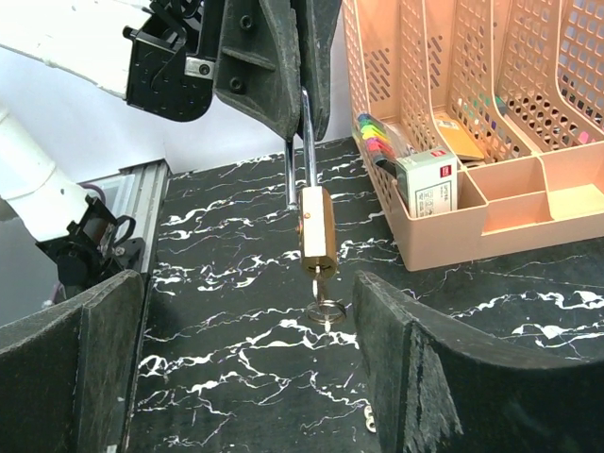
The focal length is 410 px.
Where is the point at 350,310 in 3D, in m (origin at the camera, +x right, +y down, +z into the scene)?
(0.055, 0.098, 0.480)

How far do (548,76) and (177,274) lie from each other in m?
0.568

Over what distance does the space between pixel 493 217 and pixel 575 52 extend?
312 millimetres

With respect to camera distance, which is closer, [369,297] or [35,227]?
[369,297]

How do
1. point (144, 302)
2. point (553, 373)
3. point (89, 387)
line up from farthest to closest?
point (144, 302) → point (89, 387) → point (553, 373)

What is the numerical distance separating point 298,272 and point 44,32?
1.214 feet

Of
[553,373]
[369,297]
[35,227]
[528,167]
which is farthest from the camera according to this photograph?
[528,167]

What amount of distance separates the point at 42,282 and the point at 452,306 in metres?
0.582

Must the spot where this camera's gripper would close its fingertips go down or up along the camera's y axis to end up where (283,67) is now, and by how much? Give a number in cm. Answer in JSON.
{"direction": "up", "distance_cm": 8.4}

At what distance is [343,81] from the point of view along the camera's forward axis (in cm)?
70.9

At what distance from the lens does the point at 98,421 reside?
0.343 feet

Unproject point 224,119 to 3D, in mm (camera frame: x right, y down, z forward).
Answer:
(-143, -195, 739)

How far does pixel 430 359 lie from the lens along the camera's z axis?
0.267 ft

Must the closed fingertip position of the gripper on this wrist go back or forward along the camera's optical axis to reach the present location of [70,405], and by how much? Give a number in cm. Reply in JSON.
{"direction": "back", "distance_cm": 5.9}

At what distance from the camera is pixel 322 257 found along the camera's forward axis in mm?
136

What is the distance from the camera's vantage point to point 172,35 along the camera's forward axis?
11.25 inches

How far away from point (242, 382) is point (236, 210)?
0.932 feet

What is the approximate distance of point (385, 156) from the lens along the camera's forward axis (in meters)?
0.480

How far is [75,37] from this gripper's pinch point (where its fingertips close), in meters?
0.258

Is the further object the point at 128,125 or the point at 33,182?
the point at 128,125

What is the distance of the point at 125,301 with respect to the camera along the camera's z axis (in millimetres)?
127

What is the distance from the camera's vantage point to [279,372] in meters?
0.438

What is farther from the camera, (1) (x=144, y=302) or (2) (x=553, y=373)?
(1) (x=144, y=302)

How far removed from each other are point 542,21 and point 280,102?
0.548 meters

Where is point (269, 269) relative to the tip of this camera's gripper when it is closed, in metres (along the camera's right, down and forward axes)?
(-0.023, 0.038, 0.397)

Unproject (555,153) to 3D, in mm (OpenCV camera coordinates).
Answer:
(283, -82, 483)

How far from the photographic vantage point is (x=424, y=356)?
8.4cm
